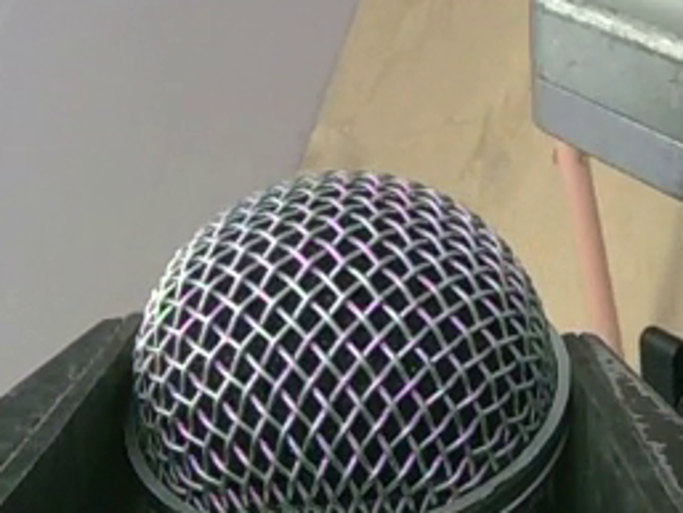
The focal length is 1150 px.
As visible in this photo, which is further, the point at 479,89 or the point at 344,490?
the point at 479,89

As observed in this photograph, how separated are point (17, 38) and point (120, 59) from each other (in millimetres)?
69

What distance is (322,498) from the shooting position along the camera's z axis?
0.12 meters

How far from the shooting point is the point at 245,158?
2.580 feet

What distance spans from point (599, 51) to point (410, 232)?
4.4cm

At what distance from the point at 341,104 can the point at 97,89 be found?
0.18 m

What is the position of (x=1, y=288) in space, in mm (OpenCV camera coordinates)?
(-195, 17, 679)

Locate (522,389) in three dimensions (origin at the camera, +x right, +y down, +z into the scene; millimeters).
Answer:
(20, 15, 128)

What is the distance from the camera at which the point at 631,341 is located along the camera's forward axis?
1.905ft

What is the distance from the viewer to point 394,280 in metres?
0.13

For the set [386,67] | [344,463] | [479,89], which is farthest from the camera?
[386,67]

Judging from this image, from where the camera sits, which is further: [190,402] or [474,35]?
[474,35]

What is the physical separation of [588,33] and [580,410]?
2.24 inches

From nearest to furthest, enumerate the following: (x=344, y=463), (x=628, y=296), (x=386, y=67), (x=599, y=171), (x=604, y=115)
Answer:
(x=344, y=463)
(x=604, y=115)
(x=628, y=296)
(x=599, y=171)
(x=386, y=67)

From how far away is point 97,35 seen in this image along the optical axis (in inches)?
27.86

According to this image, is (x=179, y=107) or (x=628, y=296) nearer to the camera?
(x=628, y=296)

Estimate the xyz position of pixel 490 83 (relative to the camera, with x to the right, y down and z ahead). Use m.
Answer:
(0.094, -0.109, 0.714)

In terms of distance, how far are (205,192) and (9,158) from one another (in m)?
0.14

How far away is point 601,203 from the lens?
0.62m

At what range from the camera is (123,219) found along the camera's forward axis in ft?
2.39

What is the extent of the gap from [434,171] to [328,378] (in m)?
0.60

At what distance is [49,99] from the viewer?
2.264 feet

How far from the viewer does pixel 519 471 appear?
0.412ft
